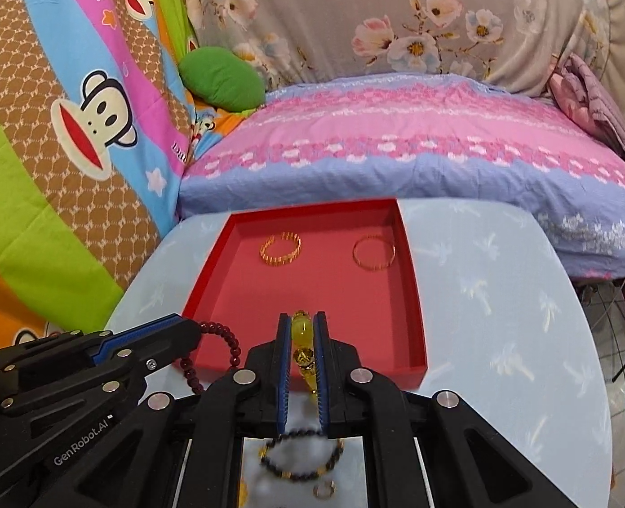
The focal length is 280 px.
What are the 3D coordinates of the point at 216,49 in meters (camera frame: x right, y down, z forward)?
(-0.350, -0.767, 0.789)

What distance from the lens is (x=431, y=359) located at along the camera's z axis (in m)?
0.238

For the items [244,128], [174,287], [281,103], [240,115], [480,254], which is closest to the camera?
[480,254]

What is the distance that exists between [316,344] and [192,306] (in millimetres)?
240

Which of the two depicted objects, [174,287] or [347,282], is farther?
[174,287]

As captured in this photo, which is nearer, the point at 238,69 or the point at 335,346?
the point at 335,346

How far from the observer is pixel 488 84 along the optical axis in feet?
2.722

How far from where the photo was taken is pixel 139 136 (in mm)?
449

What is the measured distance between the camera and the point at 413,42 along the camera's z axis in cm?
81.9

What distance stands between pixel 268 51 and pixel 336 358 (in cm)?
124.1

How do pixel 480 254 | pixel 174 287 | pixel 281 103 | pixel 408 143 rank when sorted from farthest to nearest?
pixel 281 103 → pixel 408 143 → pixel 174 287 → pixel 480 254

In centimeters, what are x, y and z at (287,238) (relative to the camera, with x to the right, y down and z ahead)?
(-3.6, -2.2, 41.0)

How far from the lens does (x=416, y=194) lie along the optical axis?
0.451 metres

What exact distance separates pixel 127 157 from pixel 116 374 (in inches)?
19.23

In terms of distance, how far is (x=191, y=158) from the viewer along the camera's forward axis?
62.9cm

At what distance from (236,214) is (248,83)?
0.728 meters

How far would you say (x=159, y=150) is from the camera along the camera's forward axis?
1.673 ft

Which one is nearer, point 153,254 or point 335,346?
point 335,346

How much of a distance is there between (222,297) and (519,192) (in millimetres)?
517

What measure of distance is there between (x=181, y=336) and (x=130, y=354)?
0.034 metres

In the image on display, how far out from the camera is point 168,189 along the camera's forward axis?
1.723 feet

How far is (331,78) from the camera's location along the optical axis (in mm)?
1028

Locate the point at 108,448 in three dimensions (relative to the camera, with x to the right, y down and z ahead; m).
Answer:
(-0.051, 0.049, 0.042)
